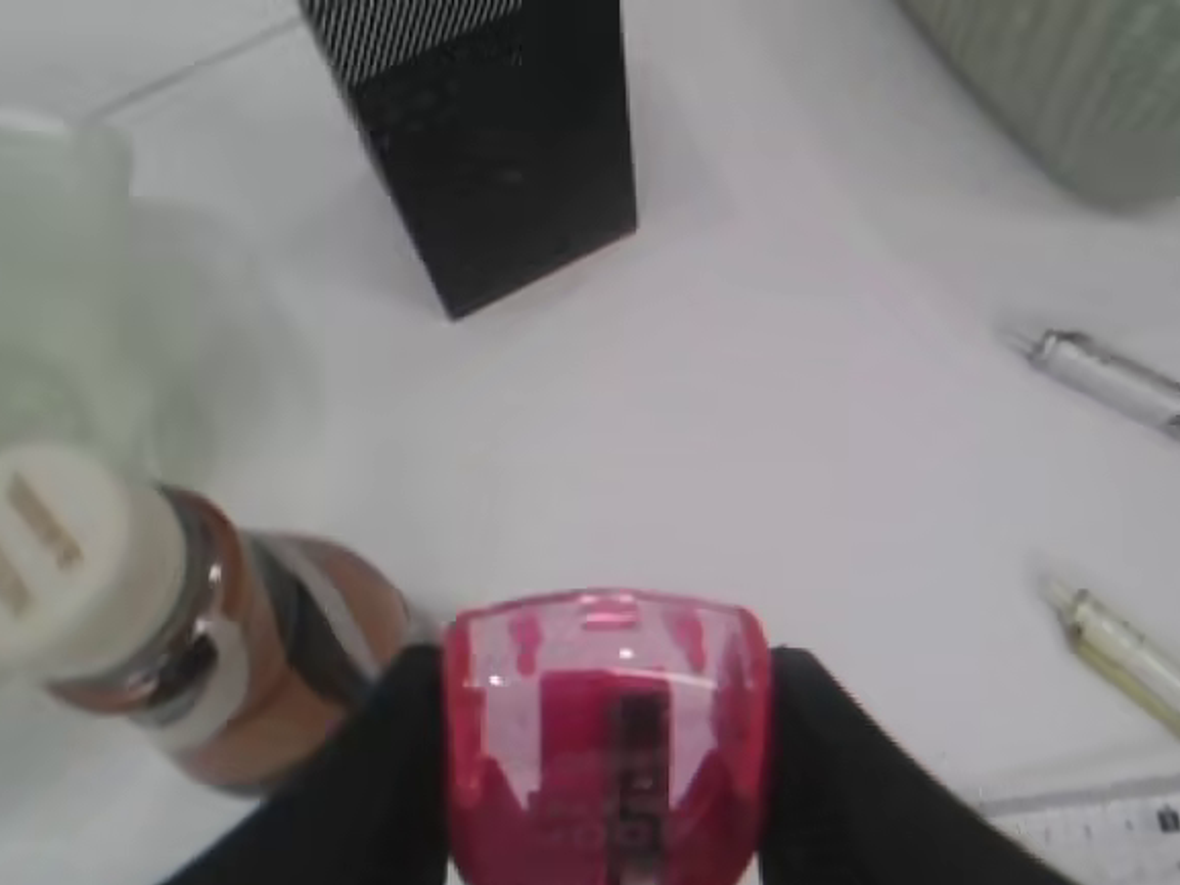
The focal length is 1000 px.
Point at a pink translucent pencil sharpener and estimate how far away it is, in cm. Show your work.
Position in the image: (608, 710)
Edges: (450, 774), (761, 774)
Span in pixels = 761 − 450 = 311 px
Real span ≈ 3.3 cm
Depth = focal length × real span ÷ span in pixels = 1000 × 3.3 ÷ 311 = 10.6 cm
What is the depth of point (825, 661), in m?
0.280
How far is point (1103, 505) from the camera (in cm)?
28.6
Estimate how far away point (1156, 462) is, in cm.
28.9
